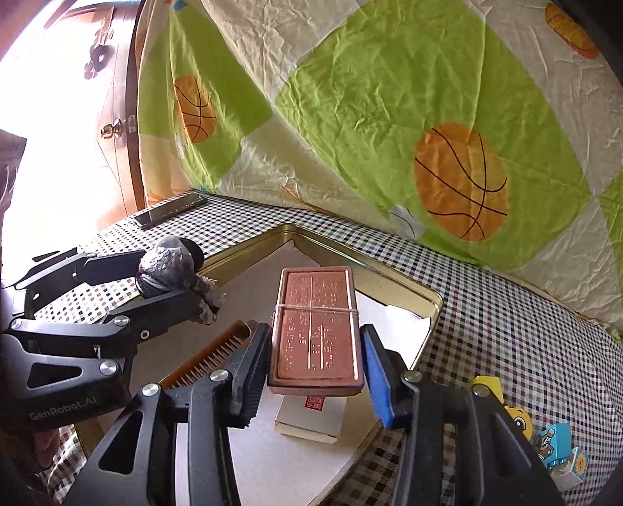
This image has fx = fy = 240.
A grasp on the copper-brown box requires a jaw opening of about 4.1 centimeters.
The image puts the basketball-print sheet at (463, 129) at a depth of 22.5 centimeters.
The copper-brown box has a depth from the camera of 10.5 centimeters.
